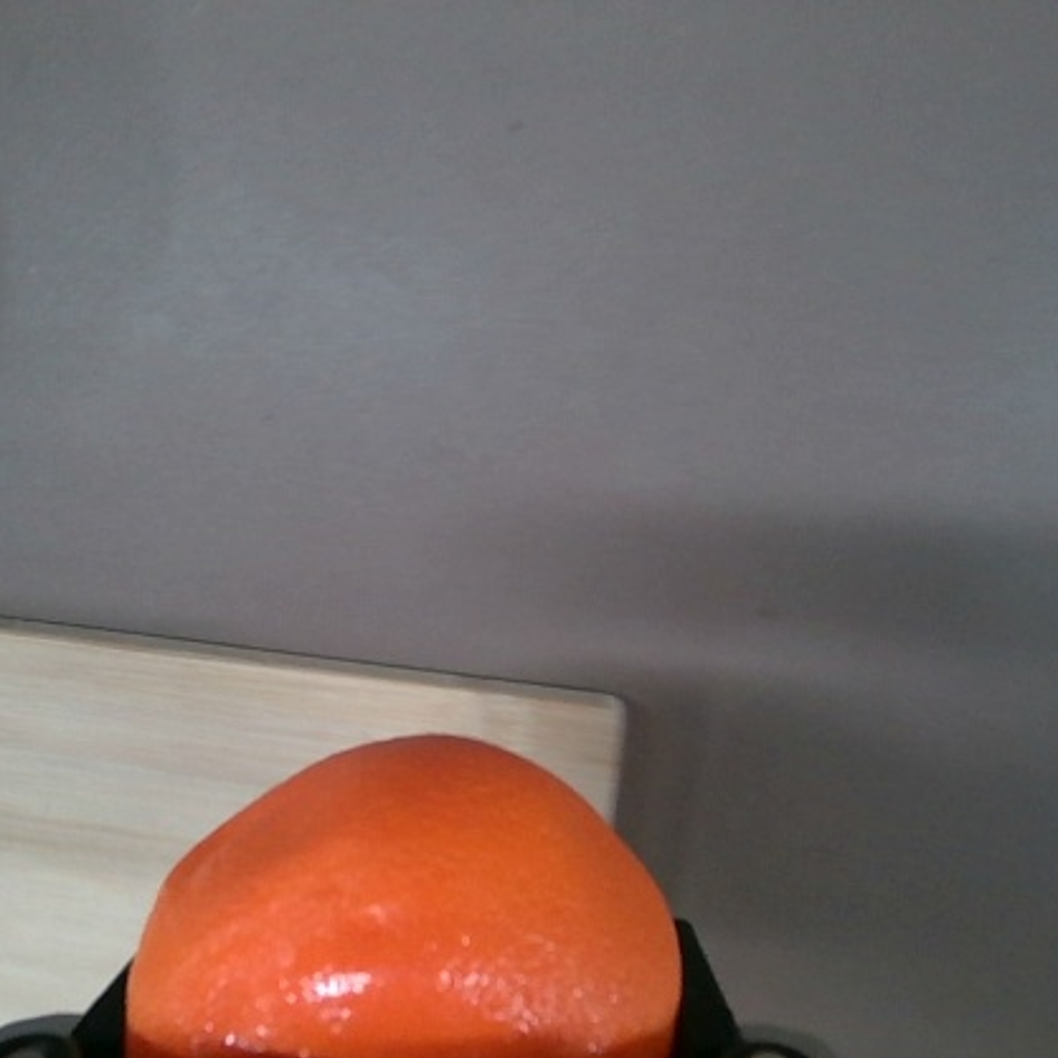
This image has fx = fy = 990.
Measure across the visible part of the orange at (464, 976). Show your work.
True size ≈ 6.7 cm
Edge pixels: (130, 976), (678, 976)
Apparent size = 678 - 130 = 548 px
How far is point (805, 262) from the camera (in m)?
0.257
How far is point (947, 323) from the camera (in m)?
0.256
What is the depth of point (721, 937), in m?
0.294
